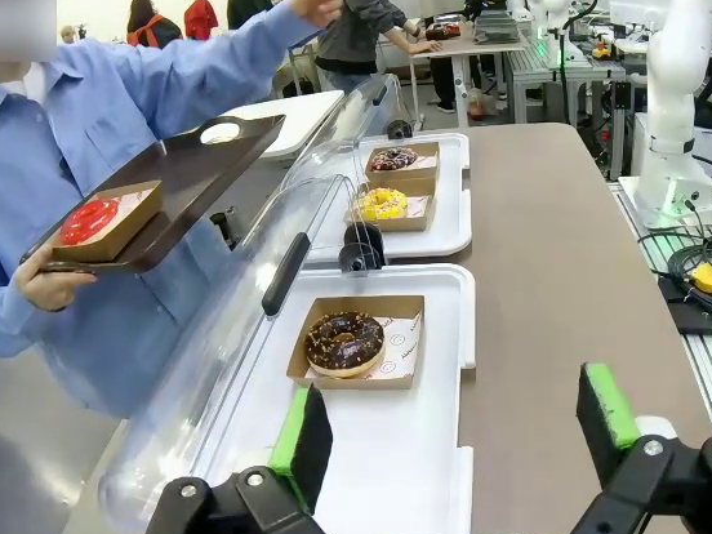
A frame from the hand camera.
Relative to the camera, the paper box @ (400,314) sits at a depth of 0.572 m.
When the chocolate donut @ (346,342) and the white tray @ (400,475) are compared by camera distance, the farther is the chocolate donut.
A grasp on the chocolate donut @ (346,342) requires a jaw opening of about 0.087 m.
The width of the paper box @ (400,314) is 0.146 m.
